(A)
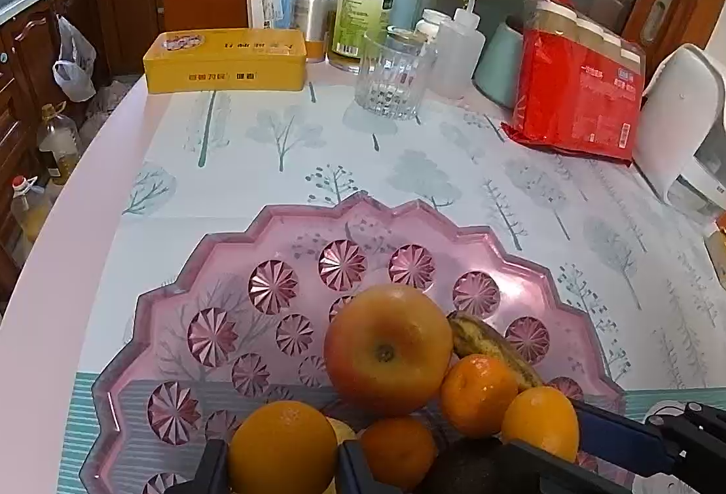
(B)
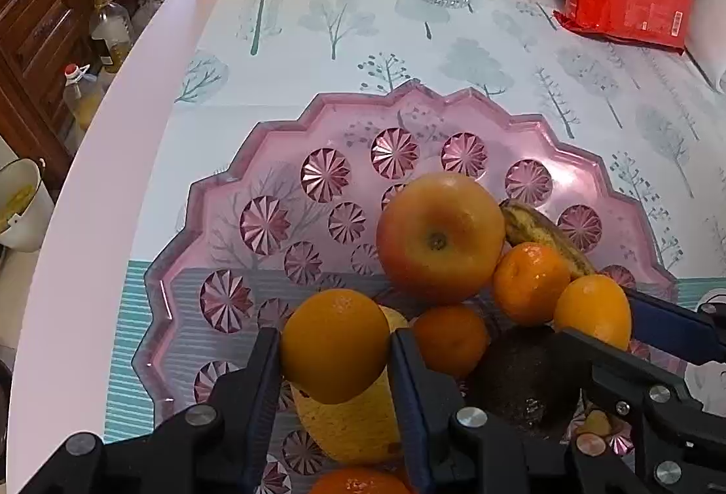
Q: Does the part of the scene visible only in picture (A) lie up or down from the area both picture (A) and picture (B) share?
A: up
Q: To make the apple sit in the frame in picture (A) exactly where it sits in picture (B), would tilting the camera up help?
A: no
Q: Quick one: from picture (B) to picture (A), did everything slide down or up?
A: down
